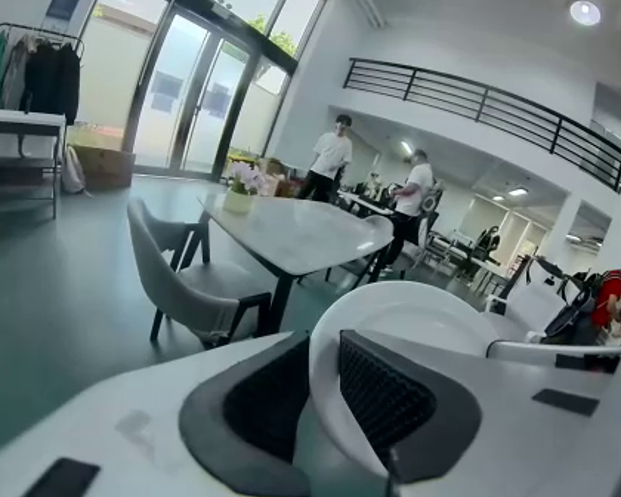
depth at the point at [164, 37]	1.85 m
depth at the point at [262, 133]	3.98 m
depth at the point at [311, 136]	4.59 m
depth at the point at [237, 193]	0.84 m
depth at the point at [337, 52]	3.78 m
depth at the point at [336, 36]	3.48 m
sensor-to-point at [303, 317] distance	1.57 m
